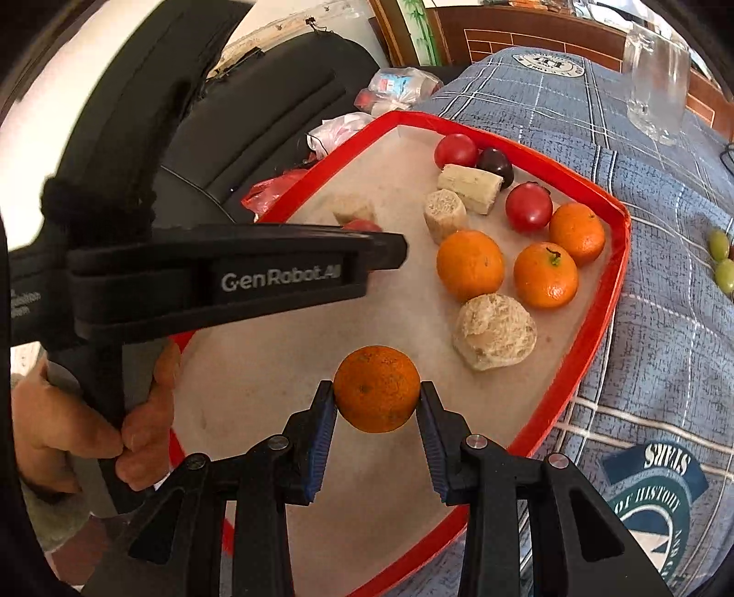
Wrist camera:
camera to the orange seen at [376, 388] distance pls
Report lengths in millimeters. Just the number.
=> 103
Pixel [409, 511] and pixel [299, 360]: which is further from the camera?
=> pixel [299, 360]
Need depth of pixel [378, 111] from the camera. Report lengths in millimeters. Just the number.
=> 699
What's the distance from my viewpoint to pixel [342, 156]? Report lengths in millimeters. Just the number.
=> 193
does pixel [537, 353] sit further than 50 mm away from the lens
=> Yes
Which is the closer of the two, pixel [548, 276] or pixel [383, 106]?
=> pixel [548, 276]
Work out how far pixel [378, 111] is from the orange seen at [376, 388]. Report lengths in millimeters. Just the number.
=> 883
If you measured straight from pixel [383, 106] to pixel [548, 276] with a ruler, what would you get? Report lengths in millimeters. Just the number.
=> 841
